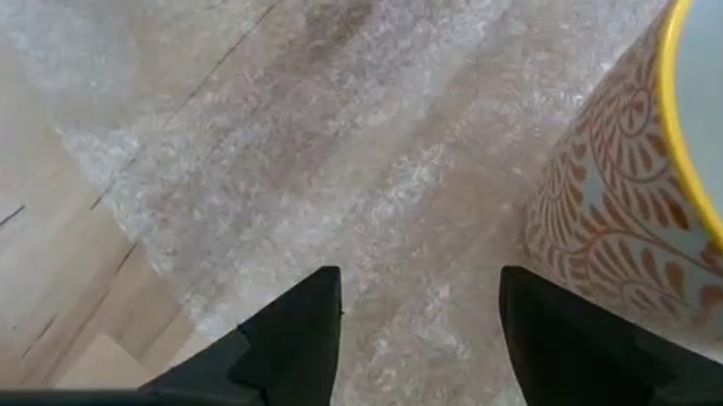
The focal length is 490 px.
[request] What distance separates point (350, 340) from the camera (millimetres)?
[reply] around 173 mm
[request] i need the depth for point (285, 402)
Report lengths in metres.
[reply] around 0.07 m
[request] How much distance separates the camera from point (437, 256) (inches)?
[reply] around 7 in
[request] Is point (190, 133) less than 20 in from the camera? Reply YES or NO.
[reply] YES
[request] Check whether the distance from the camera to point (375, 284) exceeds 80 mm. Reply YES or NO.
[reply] YES
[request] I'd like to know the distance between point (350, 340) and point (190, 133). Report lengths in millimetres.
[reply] around 100 mm
